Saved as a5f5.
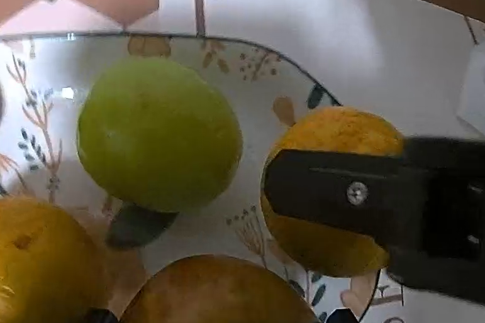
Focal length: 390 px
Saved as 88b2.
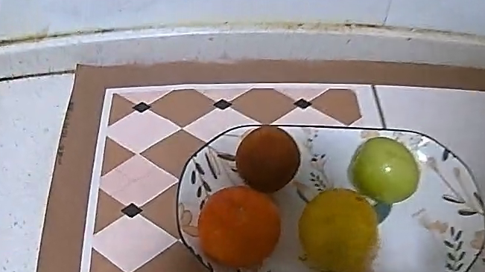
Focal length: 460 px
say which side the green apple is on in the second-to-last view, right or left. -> Left
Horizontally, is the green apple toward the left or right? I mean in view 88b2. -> Right
